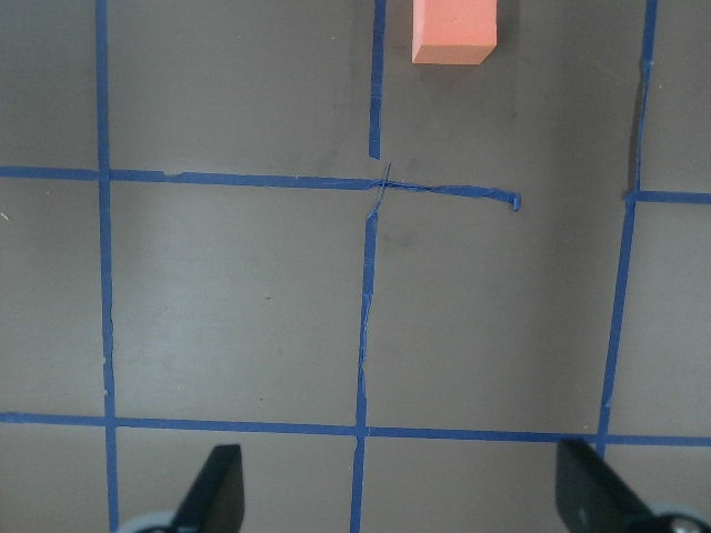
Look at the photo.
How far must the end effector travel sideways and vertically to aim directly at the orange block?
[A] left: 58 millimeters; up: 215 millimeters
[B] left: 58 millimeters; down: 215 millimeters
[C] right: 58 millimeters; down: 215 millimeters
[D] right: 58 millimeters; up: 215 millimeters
[D] right: 58 millimeters; up: 215 millimeters
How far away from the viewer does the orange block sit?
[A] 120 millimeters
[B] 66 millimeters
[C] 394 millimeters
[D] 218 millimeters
[C] 394 millimeters
